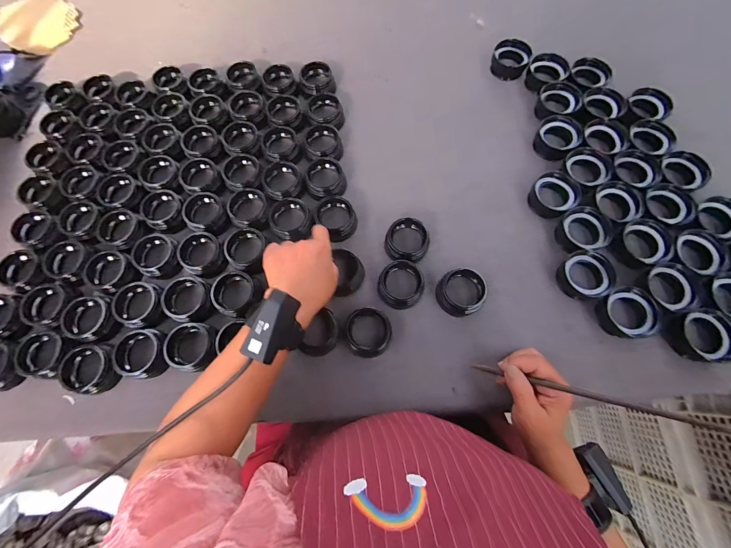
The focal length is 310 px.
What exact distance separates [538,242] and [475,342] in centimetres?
19.6

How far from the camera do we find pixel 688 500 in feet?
2.096

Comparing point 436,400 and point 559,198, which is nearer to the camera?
point 436,400

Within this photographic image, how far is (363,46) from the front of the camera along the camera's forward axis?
0.751 m

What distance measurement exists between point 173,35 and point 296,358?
2.589 feet

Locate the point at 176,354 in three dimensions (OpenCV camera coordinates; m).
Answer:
(-0.253, 0.107, 0.419)

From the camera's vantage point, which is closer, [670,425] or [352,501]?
[352,501]

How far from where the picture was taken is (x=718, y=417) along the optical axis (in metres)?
0.575

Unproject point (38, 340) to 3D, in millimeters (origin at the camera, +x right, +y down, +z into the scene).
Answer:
(-446, 91, 428)

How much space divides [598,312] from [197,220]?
62.1 cm

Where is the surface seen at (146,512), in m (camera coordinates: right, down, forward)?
(-0.164, 0.179, 0.235)

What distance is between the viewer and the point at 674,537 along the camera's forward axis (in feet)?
2.221

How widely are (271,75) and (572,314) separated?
651 millimetres

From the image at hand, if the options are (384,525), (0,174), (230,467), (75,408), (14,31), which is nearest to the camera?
(384,525)

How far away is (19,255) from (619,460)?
4.350 ft

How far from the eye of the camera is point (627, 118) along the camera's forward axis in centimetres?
54.0

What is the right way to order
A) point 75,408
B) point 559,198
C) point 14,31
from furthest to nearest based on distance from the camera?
point 14,31, point 559,198, point 75,408

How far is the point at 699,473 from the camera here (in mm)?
615

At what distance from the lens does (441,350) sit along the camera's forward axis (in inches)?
17.51

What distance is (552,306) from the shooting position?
1.527 ft

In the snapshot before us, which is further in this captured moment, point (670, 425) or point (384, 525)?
point (670, 425)

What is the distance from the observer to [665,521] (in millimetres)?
693

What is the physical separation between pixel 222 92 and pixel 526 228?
23.81 inches
